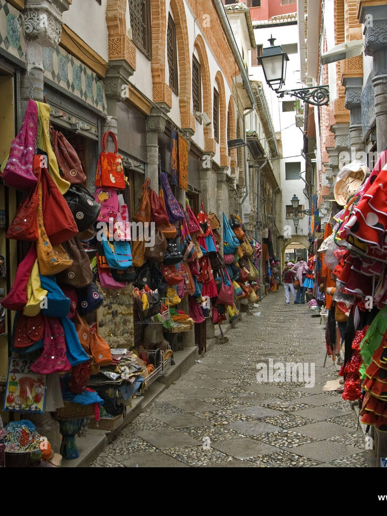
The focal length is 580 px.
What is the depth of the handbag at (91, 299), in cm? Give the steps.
Edges: (77, 310), (102, 296)
True size ~ 25.6 cm
Apparent size = sqrt((102 - 77)**2 + (310 - 296)**2) = 29 px
Distance = focal length * true size / apparent size = 580 * 25.6 / 29 = 512.0 cm
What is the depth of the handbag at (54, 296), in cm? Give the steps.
Edges: (53, 276), (55, 317)
True size ~ 32.4 cm
Apparent size = sqrt((55 - 53)**2 + (317 - 276)**2) = 41 px
Distance = focal length * true size / apparent size = 580 * 32.4 / 41 = 458.3 cm
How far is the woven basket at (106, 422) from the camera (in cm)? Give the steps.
Edges: (88, 426), (123, 421)
True size ~ 36.4 cm
Apparent size = sqrt((123 - 88)**2 + (426 - 421)**2) = 35 px
Distance = focal length * true size / apparent size = 580 * 36.4 / 35 = 603.2 cm
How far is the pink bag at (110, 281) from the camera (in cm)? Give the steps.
Edges: (100, 283), (126, 283)
True size ~ 29.2 cm
Apparent size = 126 - 100 = 26 px
Distance = focal length * true size / apparent size = 580 * 29.2 / 26 = 651.4 cm
